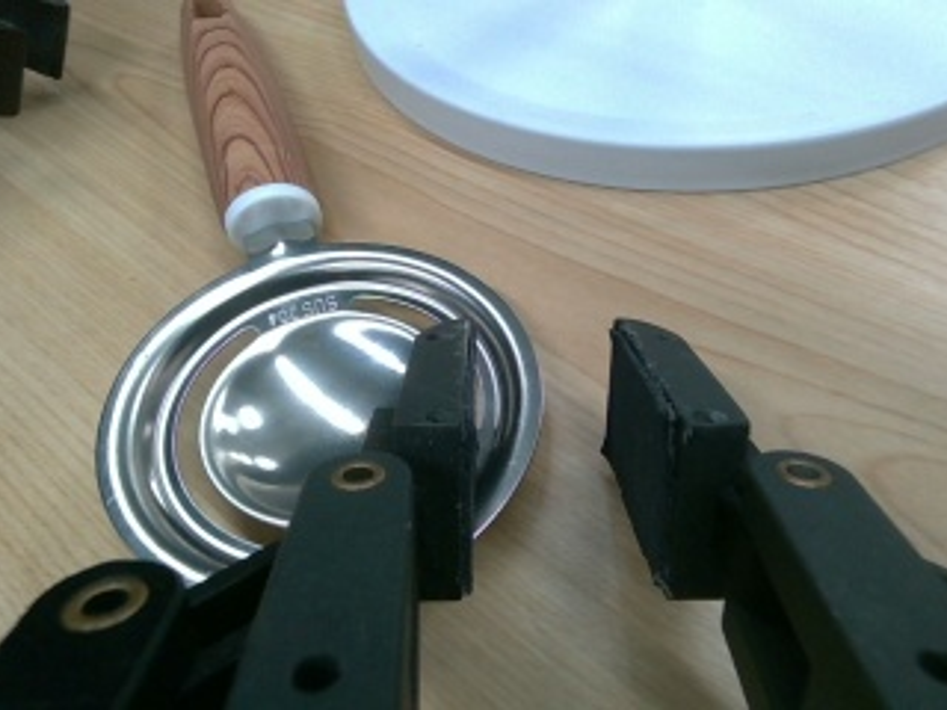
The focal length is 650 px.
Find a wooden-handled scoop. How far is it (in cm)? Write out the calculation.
Pixel: (253, 158)
Edge pixels: (200, 135), (282, 109)
Size in pixels = √((282 − 200)² + (135 − 109)²) = 86 px
Physical size ≈ 1.9 cm
Depth = focal length × physical size / size in pixels = 650 × 1.9 / 86 = 14.4 cm
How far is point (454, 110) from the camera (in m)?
0.15
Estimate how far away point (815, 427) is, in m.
0.11
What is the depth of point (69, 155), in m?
0.18
